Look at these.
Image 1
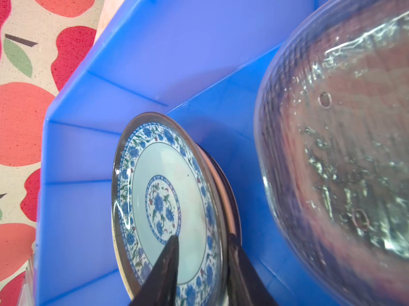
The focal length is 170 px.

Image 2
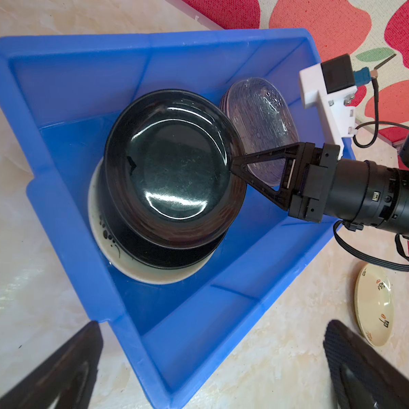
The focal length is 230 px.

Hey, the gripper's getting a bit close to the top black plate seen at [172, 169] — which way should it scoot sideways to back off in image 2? right
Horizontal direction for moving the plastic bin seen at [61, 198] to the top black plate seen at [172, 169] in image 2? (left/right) right
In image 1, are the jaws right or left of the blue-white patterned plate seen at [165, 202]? right
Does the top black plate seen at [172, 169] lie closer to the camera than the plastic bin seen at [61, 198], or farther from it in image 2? farther
